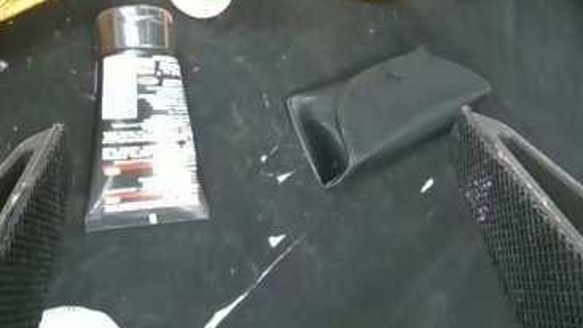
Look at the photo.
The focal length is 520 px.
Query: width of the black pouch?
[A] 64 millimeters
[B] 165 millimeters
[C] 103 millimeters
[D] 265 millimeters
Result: A
